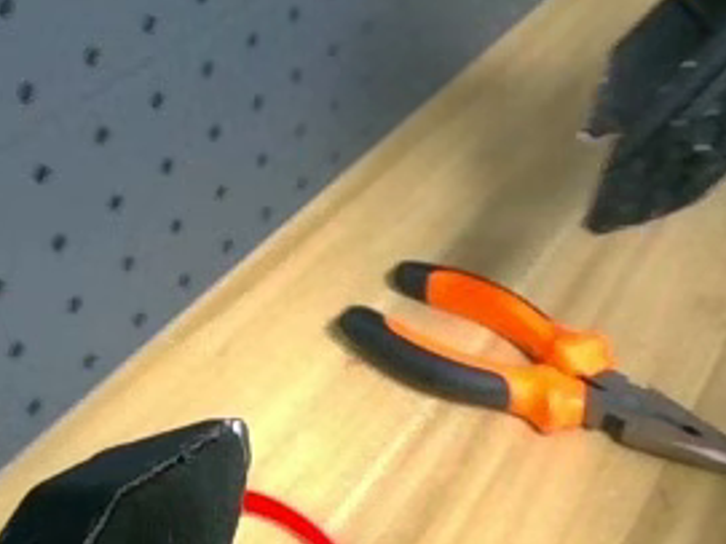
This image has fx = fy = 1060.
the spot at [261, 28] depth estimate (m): 0.37
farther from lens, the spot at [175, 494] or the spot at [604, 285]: spot at [604, 285]
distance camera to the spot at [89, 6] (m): 0.30
